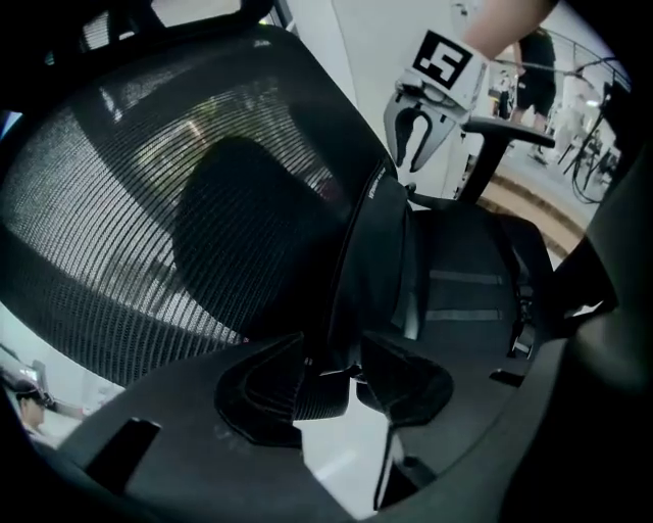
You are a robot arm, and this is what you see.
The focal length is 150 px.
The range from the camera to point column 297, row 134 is 5 in.
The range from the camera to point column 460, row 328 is 9 in.
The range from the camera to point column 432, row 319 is 10 in.
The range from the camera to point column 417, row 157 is 7 in.
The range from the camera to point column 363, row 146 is 8 in.
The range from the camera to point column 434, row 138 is 6 in.
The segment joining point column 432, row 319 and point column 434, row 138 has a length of 12 in.
